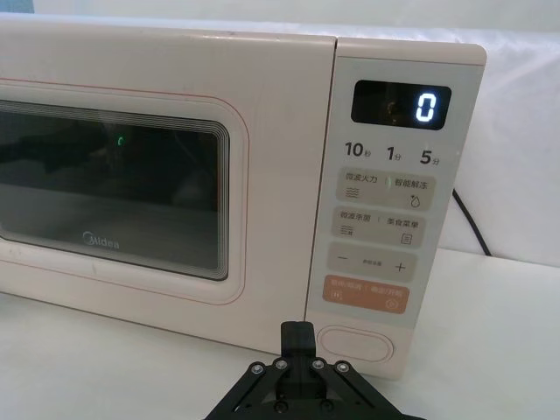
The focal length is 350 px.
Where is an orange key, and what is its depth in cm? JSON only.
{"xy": [367, 293], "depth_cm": 24.5}
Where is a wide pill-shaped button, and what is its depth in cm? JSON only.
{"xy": [355, 343], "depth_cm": 26.3}
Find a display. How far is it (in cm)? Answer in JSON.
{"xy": [401, 105], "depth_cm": 19.6}
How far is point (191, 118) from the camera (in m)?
0.228
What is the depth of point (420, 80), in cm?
18.9
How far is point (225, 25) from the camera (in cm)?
49.1
